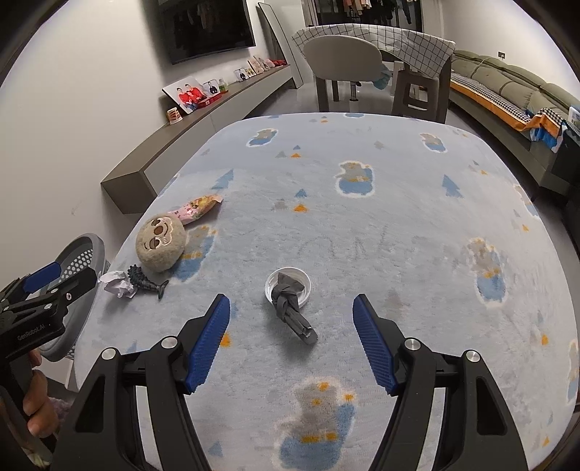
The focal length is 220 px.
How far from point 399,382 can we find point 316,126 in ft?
1.57

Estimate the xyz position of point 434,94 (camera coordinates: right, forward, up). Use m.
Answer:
(0.899, 0.933, 0.960)

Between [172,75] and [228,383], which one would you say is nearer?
[228,383]

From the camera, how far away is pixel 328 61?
2.346 feet

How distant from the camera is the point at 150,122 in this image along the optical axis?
2.880 feet

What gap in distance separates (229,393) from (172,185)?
0.36 meters

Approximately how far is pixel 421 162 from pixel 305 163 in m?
0.19

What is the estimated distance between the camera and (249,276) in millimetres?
219

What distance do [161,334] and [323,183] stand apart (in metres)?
0.27

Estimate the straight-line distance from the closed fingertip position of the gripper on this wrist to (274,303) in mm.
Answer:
46

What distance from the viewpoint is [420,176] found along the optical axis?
280mm

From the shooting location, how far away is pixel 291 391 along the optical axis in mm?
146

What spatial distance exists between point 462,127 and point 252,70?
208.1 cm

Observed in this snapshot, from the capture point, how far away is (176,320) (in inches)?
7.76

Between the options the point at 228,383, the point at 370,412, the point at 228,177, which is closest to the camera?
the point at 370,412

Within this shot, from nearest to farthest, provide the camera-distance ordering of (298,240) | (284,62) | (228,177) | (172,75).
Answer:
(298,240), (228,177), (172,75), (284,62)

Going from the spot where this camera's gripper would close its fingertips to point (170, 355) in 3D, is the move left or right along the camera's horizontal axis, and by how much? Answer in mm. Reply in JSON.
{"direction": "left", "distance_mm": 45}

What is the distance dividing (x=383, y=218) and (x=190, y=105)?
1274 millimetres

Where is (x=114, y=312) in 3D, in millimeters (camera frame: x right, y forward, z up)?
(-226, 209, -83)

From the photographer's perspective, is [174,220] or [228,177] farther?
[228,177]

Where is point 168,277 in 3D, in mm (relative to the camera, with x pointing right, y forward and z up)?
(-145, 233, -35)

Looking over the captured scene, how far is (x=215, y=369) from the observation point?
0.536 ft

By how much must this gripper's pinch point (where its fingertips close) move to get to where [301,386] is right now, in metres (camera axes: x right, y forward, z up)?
(0.007, 0.019, -0.071)

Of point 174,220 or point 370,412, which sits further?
point 174,220

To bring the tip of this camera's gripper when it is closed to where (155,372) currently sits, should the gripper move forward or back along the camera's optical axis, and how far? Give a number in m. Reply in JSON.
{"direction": "back", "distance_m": 0.074}

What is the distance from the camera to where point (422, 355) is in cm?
6.5

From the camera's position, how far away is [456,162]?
29.8 centimetres
